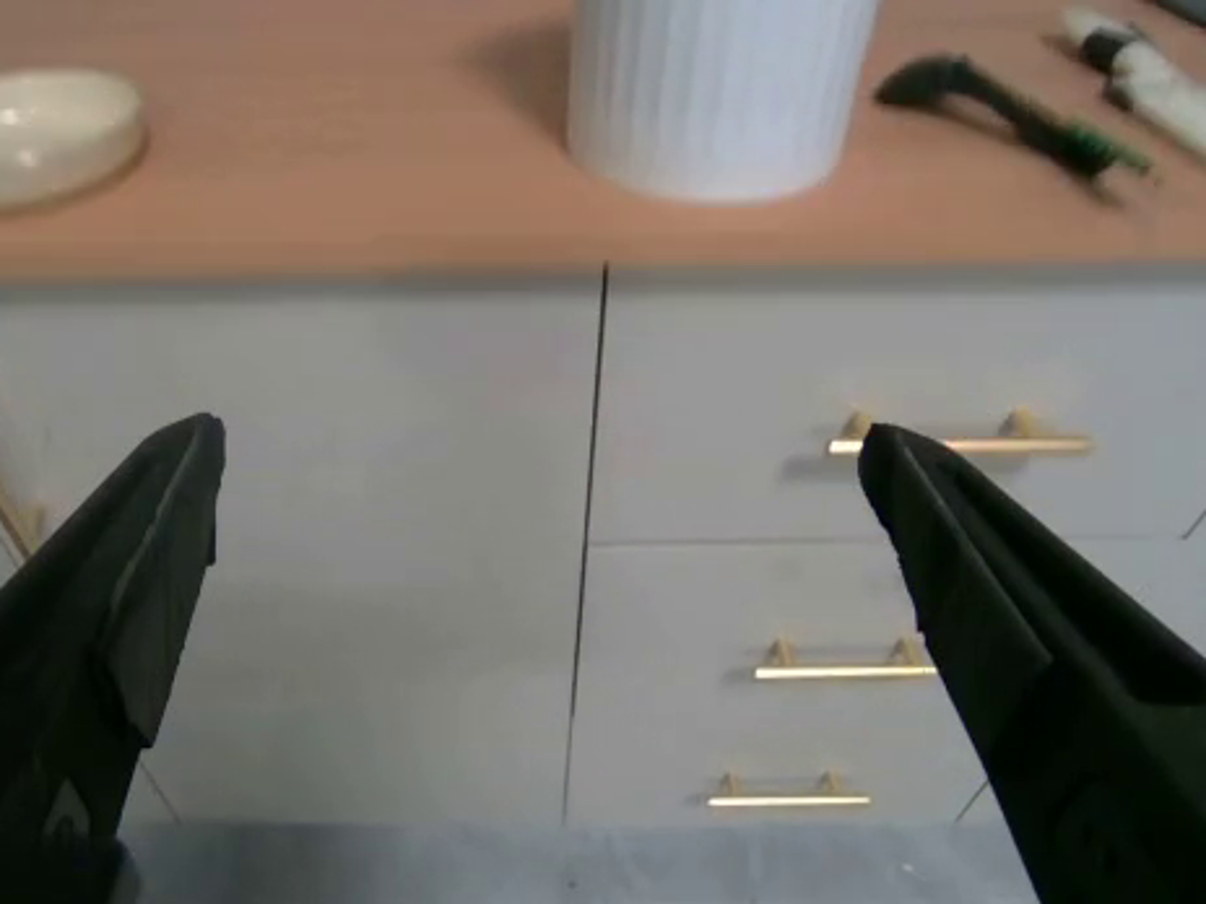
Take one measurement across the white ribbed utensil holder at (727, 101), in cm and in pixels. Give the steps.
True size ≈ 12.7 cm
Edge pixels: (570, 101), (851, 101)
Size in the image = 851 − 570 = 281 px
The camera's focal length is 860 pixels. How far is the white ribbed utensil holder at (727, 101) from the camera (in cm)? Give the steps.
Distance = focal length × true size / size in the image = 860 × 12.7 / 281 = 38.9 cm
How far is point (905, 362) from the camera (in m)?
0.45
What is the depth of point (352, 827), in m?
0.93
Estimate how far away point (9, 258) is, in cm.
38.3
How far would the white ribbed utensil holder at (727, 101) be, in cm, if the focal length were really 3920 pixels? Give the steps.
Distance = focal length × true size / size in the image = 3920 × 12.7 / 281 = 177.2 cm
